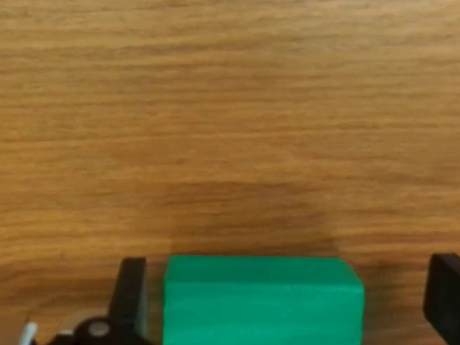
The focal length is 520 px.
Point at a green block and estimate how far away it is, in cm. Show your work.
Pixel: (265, 319)
Endpoints: (163, 313), (362, 316)
Span in pixels = √((362 - 163)² + (316 - 313)²) = 199 px
Real span ≈ 6.1 cm
Distance = focal length · real span / span in pixels = 520 · 6.1 / 199 = 15.9 cm
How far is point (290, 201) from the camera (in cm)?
18.1
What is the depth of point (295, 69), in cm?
17.1
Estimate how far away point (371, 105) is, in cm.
17.3
